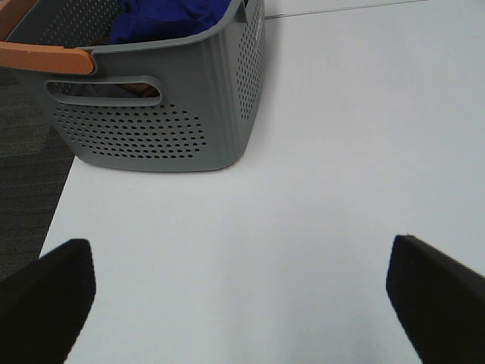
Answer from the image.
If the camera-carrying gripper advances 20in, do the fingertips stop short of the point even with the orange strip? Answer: no
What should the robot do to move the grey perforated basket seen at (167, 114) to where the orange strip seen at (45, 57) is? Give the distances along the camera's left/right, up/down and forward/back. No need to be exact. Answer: 4in left, then 2in up, then 2in back
